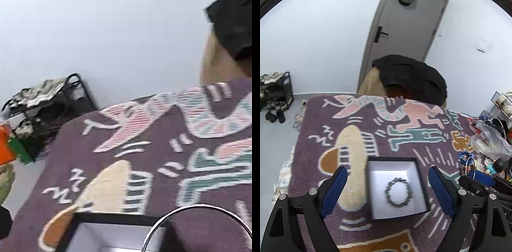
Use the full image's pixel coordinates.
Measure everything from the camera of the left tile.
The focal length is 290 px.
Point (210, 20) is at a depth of 58.4 cm.
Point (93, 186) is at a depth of 38.6 cm.
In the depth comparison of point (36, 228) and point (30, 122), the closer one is point (36, 228).
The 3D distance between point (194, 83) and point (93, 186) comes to 148.0 cm.
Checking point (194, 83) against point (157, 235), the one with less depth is point (157, 235).
